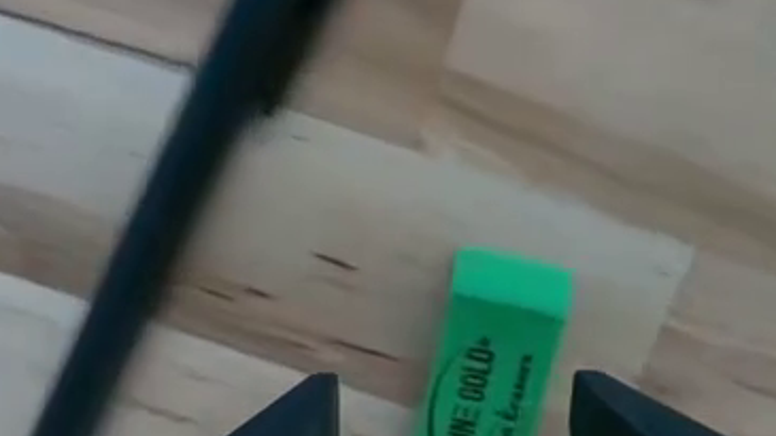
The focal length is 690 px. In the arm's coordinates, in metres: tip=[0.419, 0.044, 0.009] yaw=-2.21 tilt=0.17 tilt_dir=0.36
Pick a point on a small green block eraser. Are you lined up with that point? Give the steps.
Small green block eraser: pixel (490, 420)
Where the gripper would land: (466, 382)
Error right in the picture: about 0.004 m
Error up in the picture: about -0.007 m
Picture right, in the arm's axes = (cos(yaw), sin(yaw)) = (cos(-2.21), sin(-2.21)) = (-0.597, -0.803)
Picture up, in the arm's axes = (-sin(yaw), cos(yaw)) = (0.803, -0.597)
Move = error right * picture right + error up * picture up = 0.004 * (-0.597, -0.803) + (-0.007) * (0.803, -0.597) = (-0.008, 0.001) m
New position = tip + move = (0.419, 0.044) + (-0.008, 0.001) = (0.411, 0.045) m
Length of the move = sqrt((-0.008)^2 + 0.001^2) = 0.008 m
Lined up (within 0.02 m)? 0.008 < 0.02, so yes
